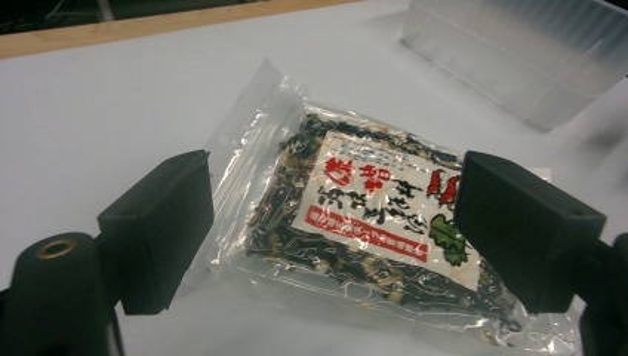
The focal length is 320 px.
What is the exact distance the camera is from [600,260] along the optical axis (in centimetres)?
6.5

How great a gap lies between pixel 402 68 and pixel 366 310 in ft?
0.945

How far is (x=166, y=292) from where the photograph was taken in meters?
0.073

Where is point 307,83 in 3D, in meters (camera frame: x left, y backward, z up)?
(0.007, -0.324, 0.095)

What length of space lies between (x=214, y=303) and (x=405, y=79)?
303mm

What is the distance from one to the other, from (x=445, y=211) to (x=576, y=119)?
281 millimetres

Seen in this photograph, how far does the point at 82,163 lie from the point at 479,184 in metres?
0.241

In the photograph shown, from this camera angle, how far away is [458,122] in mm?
327

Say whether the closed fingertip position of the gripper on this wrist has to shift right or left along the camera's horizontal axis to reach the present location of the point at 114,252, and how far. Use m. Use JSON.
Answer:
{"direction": "left", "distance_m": 0.046}

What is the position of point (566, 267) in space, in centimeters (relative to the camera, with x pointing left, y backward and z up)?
(-5.5, -7.0, -2.0)

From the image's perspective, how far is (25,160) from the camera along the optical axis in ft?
0.694

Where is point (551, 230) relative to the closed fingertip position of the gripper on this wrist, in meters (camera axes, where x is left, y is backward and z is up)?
(-0.047, 0.038, -0.016)

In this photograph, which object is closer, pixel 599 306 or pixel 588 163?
pixel 599 306

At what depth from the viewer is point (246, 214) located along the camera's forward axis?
21.5 centimetres

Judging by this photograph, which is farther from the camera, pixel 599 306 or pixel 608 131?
pixel 608 131

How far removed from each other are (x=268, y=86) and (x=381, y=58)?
15.4 centimetres

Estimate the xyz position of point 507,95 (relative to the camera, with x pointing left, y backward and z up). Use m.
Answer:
(-0.211, -0.348, 0.090)

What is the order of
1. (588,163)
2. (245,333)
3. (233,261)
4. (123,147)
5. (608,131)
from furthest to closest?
1. (608,131)
2. (588,163)
3. (123,147)
4. (233,261)
5. (245,333)

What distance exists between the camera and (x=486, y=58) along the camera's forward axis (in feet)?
1.135

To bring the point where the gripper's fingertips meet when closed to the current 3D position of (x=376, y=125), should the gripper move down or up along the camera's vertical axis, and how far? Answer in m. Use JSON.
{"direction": "up", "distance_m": 0.040}

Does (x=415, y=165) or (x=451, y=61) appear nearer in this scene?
(x=415, y=165)

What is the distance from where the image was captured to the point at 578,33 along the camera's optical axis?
0.369m

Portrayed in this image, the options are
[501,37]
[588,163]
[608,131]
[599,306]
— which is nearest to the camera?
[599,306]

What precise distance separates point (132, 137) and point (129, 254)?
0.672 feet

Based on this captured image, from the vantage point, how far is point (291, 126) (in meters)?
0.280

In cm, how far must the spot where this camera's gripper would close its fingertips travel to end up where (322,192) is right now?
10.8

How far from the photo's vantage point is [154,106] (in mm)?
266
